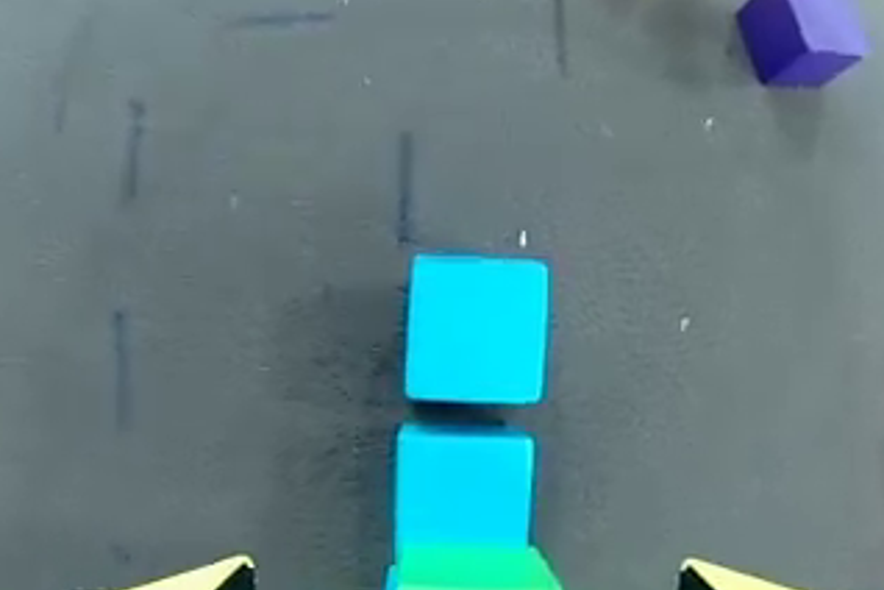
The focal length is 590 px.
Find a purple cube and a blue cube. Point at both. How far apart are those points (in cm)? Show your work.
Purple cube: pixel (799, 23), depth ~ 13.5 cm
Blue cube: pixel (476, 329), depth ~ 12.7 cm
Gap across the image ~ 13.6 cm
Depth gap = 13.5 - 12.7 = 0.8 cm
Straight-line distance = sqrt(gap across the image**2 + depth gap**2) = sqrt(13.6**2 + 0.8**2) = 13.6 cm
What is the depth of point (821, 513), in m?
0.16
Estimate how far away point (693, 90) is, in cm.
16.3
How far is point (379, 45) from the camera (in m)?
0.16
